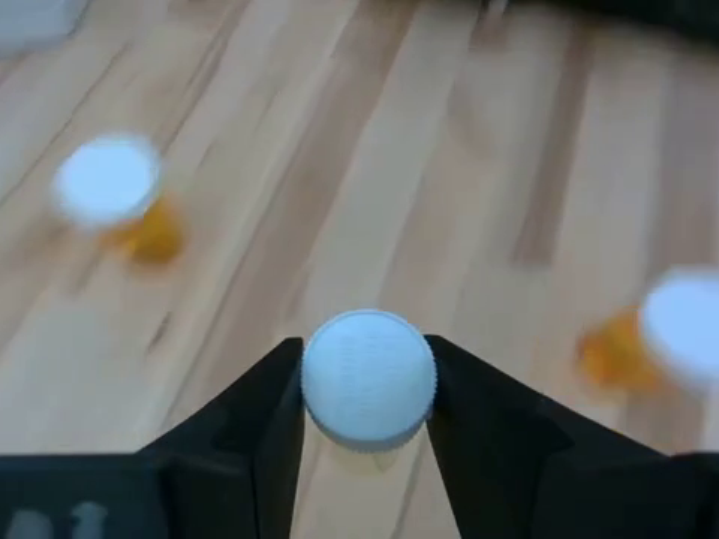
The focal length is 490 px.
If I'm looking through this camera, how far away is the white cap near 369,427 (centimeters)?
The camera is 8.9 centimeters from the white cap near 369,427.
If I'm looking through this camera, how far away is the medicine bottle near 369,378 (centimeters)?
The camera is 9.2 centimeters from the medicine bottle near 369,378.
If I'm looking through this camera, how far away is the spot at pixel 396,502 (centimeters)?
The camera is 23.3 centimeters from the spot at pixel 396,502.
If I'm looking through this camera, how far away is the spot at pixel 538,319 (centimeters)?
The camera is 27.7 centimeters from the spot at pixel 538,319.
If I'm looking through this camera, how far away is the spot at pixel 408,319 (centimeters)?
The camera is 27.0 centimeters from the spot at pixel 408,319.
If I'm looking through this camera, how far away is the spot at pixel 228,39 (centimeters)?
The camera is 34.4 centimeters from the spot at pixel 228,39.
